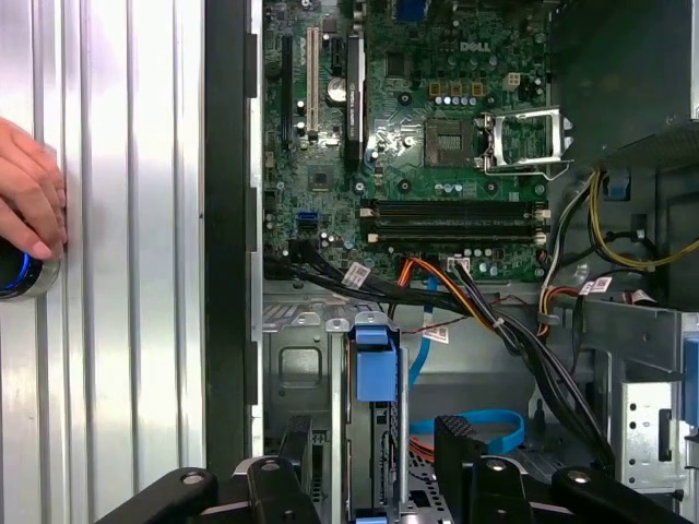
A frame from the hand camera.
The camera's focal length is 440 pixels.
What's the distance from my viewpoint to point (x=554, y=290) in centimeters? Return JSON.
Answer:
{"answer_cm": 36}
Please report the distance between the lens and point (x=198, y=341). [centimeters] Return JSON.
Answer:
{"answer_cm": 38}
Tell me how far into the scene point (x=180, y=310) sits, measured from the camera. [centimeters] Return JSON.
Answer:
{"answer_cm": 38}
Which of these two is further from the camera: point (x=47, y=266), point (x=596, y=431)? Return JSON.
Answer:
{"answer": "point (x=47, y=266)"}
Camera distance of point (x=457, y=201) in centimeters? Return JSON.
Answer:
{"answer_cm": 37}
